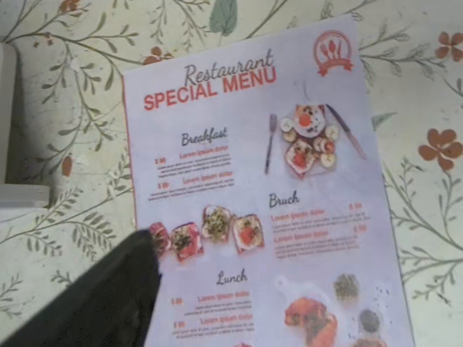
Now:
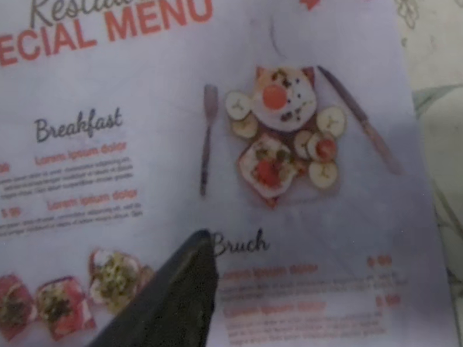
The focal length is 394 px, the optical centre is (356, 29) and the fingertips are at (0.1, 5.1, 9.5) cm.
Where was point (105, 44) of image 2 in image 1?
[221, 94]
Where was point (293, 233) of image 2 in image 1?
[312, 192]
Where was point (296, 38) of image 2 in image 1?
[315, 90]
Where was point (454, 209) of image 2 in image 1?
[394, 177]
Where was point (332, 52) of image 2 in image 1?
[333, 97]
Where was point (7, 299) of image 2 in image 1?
[155, 237]
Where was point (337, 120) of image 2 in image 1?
[334, 131]
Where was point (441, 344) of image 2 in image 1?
[387, 253]
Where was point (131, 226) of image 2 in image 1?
[227, 191]
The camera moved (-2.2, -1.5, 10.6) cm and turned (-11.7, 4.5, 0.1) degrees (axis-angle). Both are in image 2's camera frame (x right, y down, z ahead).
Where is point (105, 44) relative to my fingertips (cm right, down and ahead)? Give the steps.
Same point in image 1: (221, 94)
Lens distortion: small
With the camera's turn undone = (221, 94) rotated by (11.7, -4.5, -0.1) degrees = (187, 14)
Shift in x = 187 − 105 = 82 px
Pixels from centre = 187 − 356 = -169 px
Depth = (focal length × move right − pixels from centre × move ahead) ÷ shift = (394 × (-2.2) − (-169) × 10.6) ÷ 82 = (-866.8 − (-1791.4)) ÷ 82 = 924.6 ÷ 82 = 11.3 cm
Right of the camera = (x − centre x) × depth ÷ focal length = (105 − 356) × 11.3 ÷ 394 = -7.2 cm
Down from the camera = (y − centre y) × depth ÷ focal length = (44 − 29) × 11.3 ÷ 394 = 0.4 cm
From the fingertips = (right, down, depth) − fingertips = (-7.2, 0.4, 11.3) − (0.1, 5.1, 9.5) = (-7.3, -4.7, 1.8) cm
Would closing now pinch that exact spot? no
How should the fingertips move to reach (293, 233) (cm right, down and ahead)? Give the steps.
Same point in image 1: (312, 192)
Lens distortion: small
With the camera's turn undone = (312, 192) rotated by (11.7, -4.5, -0.1) degrees = (284, 105)
Shift in y = 105 − 233 = -128 px
Pixels from centre = 105 − 29 = 76 px
Depth = (focal length × move down − pixels from centre × move ahead) ÷ shift = (394 × (-1.5) − 76 × 10.6) ÷ (-128) = (-591 − 805.6) ÷ (-128) = -1396.6 ÷ (-128) = 10.9 cm
Right of the camera ≈ -1.7 cm
Down from the camera ≈ 5.3 cm
From the fingertips = (right, down, depth) − fingertips = (-1.7, 5.3, 10.9) − (0.1, 5.1, 9.5) = (-1.8, 0.2, 1.4) cm
Would closing now pinch that exact spot? maybe
